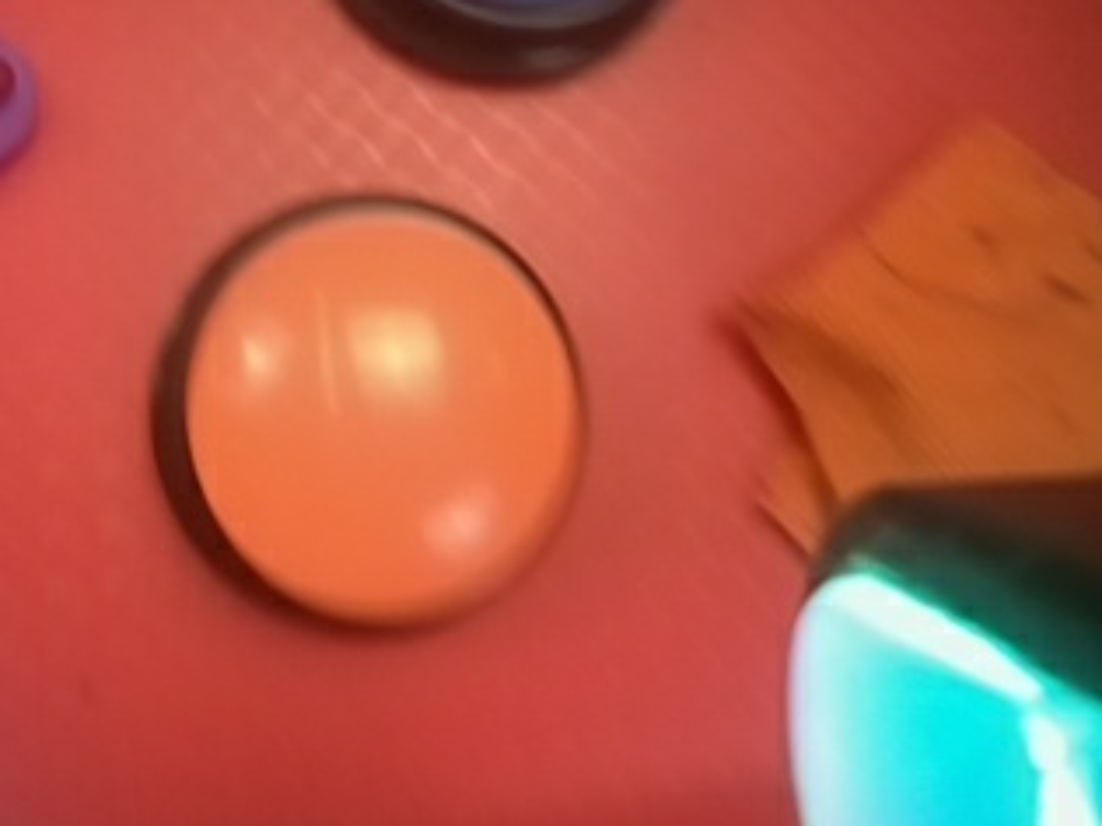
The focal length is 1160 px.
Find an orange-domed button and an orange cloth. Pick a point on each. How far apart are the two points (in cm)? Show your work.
Orange-domed button: pixel (365, 390), depth ≈ 21.5 cm
Orange cloth: pixel (995, 330), depth ≈ 23.6 cm
Gap in the image plane ≈ 13.1 cm
Depth gap = 23.6 - 21.5 = 2.1 cm
Distance = √(gap in the image plane² + depth gap²) = √(13.1² + 2.1²) = 13.3 cm
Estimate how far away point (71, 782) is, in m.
0.226
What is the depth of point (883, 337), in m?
0.234
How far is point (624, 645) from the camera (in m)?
0.240
